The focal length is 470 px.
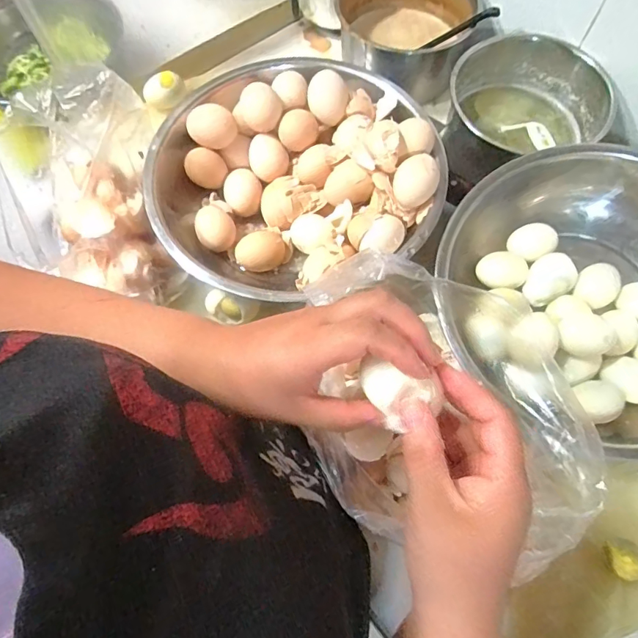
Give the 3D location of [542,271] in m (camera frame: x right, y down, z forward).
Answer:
(0.233, -0.049, 0.493)

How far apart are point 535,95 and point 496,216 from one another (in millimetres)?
215

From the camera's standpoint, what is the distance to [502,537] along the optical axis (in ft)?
0.781

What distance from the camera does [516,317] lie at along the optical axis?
0.442 meters

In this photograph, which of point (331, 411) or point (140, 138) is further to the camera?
point (140, 138)

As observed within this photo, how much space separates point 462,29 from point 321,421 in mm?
535

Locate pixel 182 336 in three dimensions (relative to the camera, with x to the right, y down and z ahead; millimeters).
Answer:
(-85, 11, 295)

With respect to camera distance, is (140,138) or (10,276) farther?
(140,138)

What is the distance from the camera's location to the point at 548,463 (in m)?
0.355

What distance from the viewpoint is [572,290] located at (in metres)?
0.487

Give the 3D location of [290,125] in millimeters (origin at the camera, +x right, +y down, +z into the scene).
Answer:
(-31, -206, 500)

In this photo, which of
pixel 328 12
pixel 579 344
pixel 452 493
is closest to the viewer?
pixel 452 493

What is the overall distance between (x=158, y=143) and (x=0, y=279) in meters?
0.264

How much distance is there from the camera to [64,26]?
0.774m

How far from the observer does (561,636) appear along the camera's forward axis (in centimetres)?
37.5

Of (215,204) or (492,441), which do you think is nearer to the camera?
(492,441)

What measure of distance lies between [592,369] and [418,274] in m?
0.216

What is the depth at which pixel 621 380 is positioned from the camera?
45.9cm

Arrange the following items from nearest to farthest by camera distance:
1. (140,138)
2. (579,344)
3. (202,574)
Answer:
(202,574)
(579,344)
(140,138)

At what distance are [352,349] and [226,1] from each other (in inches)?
31.54

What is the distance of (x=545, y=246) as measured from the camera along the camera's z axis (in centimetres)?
50.3

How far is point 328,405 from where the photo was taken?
0.273 metres

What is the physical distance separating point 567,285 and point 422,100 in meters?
0.333
